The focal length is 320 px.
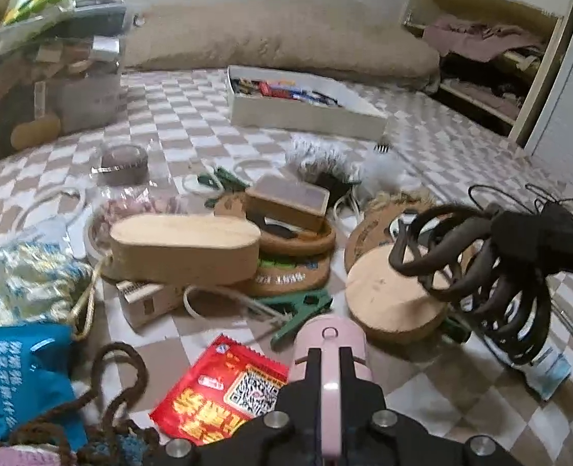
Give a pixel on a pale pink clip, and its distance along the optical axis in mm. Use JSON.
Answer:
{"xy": [330, 377], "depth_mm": 96}

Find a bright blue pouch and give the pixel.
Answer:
(21, 377)

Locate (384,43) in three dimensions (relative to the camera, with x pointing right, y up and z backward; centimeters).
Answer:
(35.4, 76.4, -104.0)

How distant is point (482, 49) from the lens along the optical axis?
3.107ft

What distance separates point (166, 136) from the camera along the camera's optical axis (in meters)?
0.39

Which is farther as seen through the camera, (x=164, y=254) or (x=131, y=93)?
(x=131, y=93)

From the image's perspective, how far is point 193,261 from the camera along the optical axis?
162 millimetres

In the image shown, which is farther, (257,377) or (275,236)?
(275,236)

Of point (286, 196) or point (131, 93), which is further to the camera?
point (131, 93)

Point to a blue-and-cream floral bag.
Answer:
[23,279]

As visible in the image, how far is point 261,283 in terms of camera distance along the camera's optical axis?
0.19 meters

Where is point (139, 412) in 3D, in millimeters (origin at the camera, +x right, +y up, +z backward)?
(-72, -80, -119)

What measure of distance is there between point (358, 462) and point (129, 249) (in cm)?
14.8

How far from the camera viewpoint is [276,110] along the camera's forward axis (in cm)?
46.6

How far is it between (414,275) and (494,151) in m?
0.88

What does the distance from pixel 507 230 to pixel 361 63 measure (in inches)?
43.00

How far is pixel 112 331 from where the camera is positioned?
15.3 cm

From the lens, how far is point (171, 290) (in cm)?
16.8

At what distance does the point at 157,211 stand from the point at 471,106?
136.0 cm

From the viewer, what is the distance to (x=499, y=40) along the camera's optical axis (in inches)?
35.15
